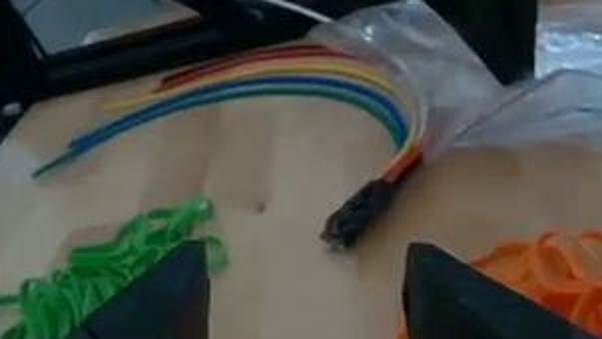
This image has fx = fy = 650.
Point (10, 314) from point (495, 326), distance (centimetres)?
30.5
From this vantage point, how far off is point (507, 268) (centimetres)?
26.7
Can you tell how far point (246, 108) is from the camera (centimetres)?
46.1
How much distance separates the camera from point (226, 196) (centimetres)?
37.1
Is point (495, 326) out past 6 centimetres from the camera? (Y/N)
Y.
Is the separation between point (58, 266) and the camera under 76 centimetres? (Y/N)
Y.
